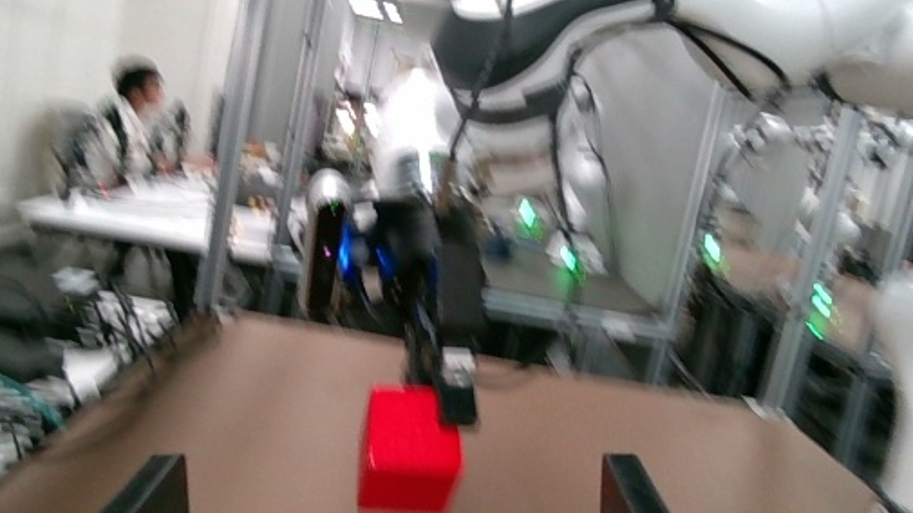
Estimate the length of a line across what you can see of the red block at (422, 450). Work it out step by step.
True span ≈ 6.3 cm
Endpoints: (362, 447), (460, 452)
Apparent span = √((460 − 362)² + (452 − 447)²) = 98 px
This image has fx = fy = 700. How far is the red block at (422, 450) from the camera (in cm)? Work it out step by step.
Depth = focal length × true span ÷ apparent span = 700 × 6.3 ÷ 98 = 45.0 cm
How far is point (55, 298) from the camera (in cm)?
116.5
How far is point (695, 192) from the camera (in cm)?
227.8
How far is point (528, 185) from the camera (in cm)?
62.5
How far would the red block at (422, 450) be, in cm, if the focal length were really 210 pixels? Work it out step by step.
Depth = focal length × true span ÷ apparent span = 210 × 6.3 ÷ 98 = 13.5 cm
